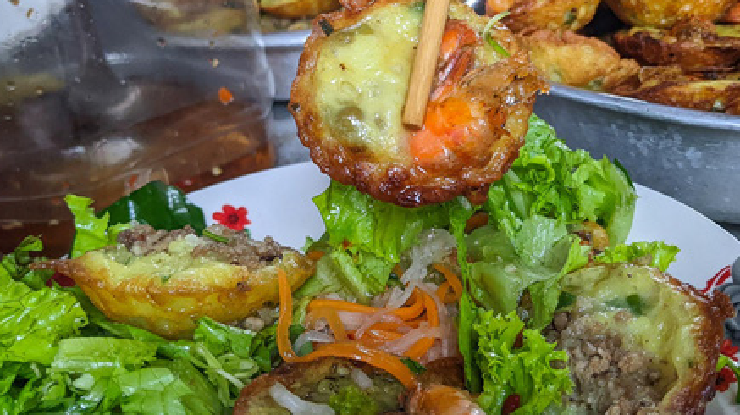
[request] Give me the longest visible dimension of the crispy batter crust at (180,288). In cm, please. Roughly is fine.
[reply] 7
